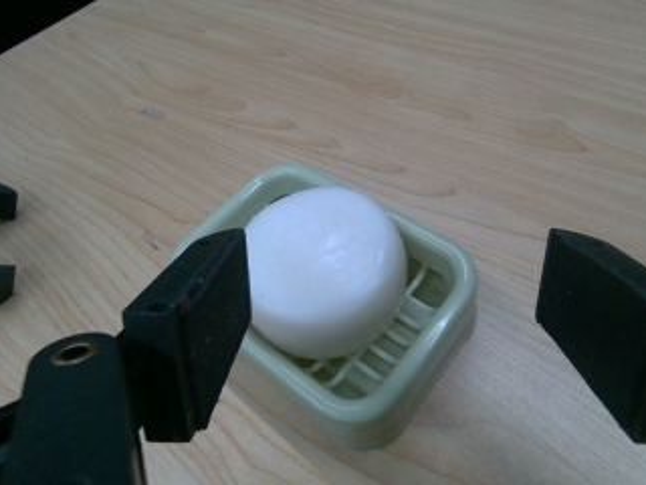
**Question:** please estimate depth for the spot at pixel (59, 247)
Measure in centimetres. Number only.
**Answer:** 26.9

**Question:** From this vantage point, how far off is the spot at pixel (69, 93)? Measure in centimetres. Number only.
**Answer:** 37.3

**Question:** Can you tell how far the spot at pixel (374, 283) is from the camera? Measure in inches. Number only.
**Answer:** 6.0

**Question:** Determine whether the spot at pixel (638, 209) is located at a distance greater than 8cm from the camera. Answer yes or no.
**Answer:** yes

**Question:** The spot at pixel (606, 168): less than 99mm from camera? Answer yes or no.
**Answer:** no

